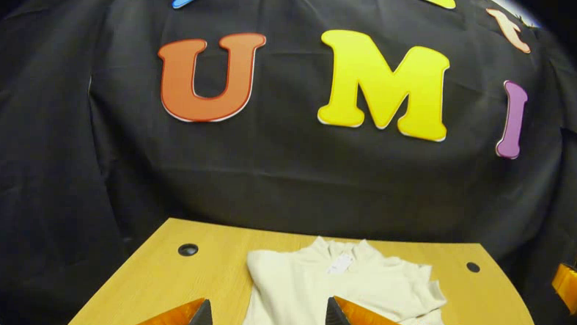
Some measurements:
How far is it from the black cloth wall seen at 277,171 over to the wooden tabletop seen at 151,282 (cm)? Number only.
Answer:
42.4
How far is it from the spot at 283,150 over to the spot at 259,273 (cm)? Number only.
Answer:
33.5
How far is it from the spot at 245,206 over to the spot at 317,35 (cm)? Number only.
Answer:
55.4
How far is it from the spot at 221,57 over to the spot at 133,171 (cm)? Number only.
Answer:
44.8
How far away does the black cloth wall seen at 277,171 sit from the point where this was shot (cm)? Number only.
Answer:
59.7
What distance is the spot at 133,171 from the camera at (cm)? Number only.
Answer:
59.8
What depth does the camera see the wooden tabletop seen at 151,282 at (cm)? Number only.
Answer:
35.8
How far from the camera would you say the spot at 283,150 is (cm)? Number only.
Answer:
58.7
